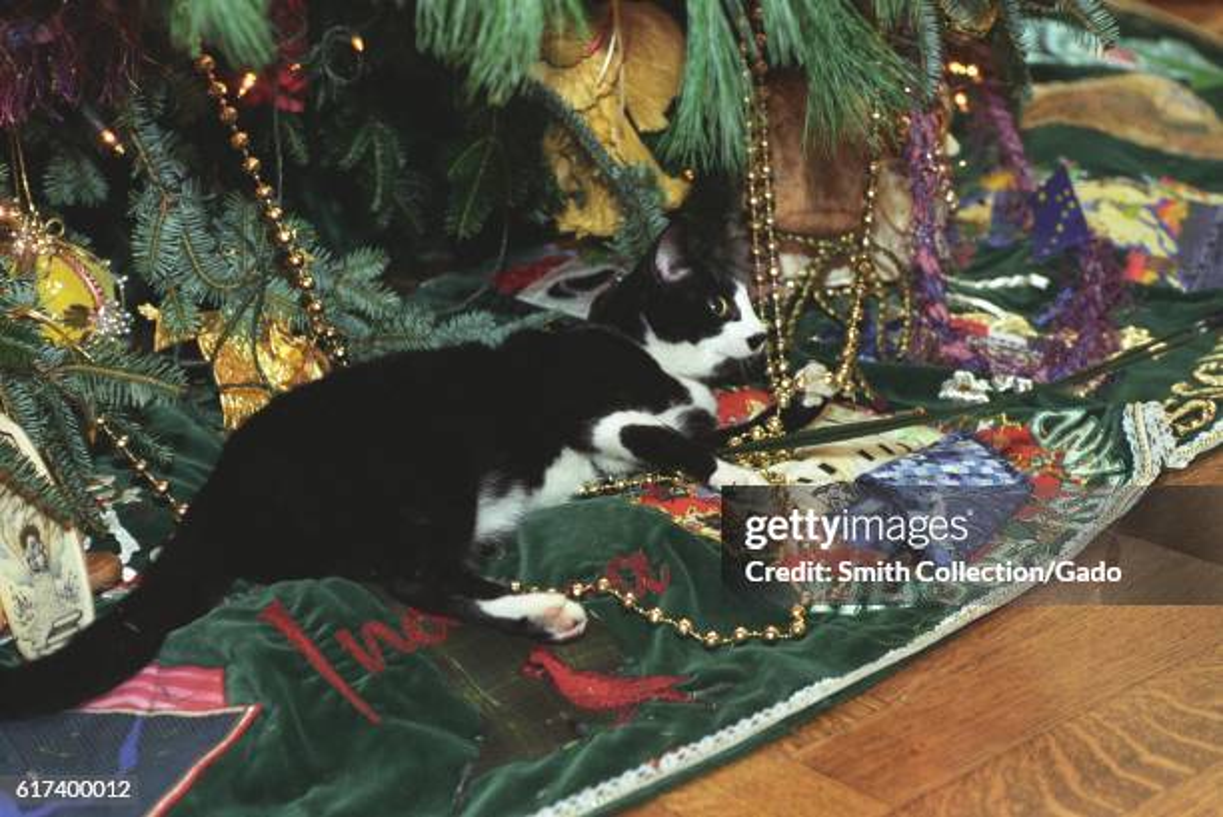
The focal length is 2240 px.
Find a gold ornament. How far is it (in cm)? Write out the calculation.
Location: (248, 362)
Endpoints: (154, 338), (318, 378)
Size in the image = √((318 − 154)² + (378 − 338)²) = 169 px
Real size ≈ 12.0 cm
Depth = focal length × real size ÷ size in the image = 2240 × 12.0 ÷ 169 = 159.1 cm
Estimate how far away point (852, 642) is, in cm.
138.9
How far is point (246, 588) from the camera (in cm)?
142.6
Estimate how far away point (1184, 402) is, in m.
1.651
